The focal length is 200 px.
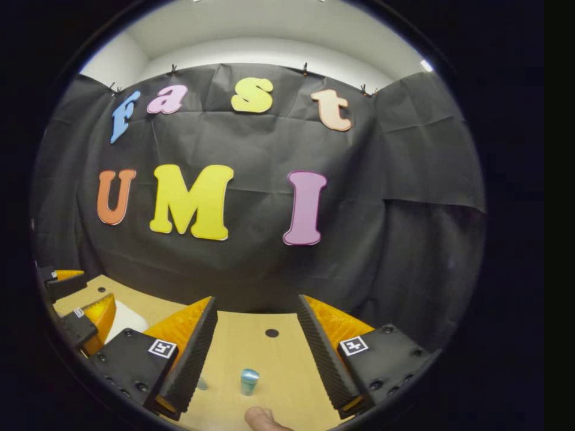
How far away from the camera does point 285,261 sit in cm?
77.9

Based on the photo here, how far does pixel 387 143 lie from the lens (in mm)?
899

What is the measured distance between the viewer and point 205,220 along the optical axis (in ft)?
2.271

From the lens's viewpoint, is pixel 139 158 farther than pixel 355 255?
No

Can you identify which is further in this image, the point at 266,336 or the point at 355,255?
the point at 355,255

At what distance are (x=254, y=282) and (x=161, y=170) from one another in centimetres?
65.3

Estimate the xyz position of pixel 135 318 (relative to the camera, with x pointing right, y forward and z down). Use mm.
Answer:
(-560, 478, 438)

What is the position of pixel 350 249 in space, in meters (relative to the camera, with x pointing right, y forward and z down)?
(0.297, 0.878, 0.172)

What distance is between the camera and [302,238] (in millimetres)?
774

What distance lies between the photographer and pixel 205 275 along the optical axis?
70.9 centimetres

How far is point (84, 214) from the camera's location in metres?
0.574

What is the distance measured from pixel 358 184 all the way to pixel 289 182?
1.166 ft

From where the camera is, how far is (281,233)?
75.5 cm

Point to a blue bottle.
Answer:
(249, 381)

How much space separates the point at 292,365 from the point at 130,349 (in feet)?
2.141

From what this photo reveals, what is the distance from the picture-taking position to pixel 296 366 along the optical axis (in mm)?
462

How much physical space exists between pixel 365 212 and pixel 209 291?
815mm

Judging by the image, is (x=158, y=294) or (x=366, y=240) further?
(x=366, y=240)
